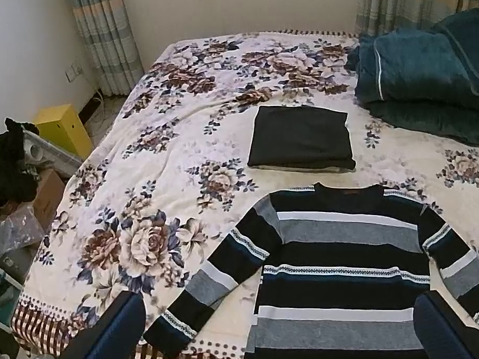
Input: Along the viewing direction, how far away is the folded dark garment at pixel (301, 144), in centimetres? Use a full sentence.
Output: From where the picture was taken, the folded dark garment at pixel (301, 144) is about 95.3 cm away.
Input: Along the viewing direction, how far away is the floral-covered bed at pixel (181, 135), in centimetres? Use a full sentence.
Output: From where the picture was taken, the floral-covered bed at pixel (181, 135) is about 109.2 cm away.
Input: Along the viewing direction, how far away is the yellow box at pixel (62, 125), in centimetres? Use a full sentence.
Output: From where the picture was taken, the yellow box at pixel (62, 125) is about 142.9 cm away.
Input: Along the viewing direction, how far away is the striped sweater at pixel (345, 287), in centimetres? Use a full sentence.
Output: From where the picture was taken, the striped sweater at pixel (345, 287) is about 74.3 cm away.
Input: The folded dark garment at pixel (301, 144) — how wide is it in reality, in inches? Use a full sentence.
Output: The estimated width of the folded dark garment at pixel (301, 144) is 11.6 in.
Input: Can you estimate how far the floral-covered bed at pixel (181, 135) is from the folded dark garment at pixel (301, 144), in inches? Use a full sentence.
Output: In the real scene, the folded dark garment at pixel (301, 144) and the floral-covered bed at pixel (181, 135) are separated by 17.2 in, point to point.
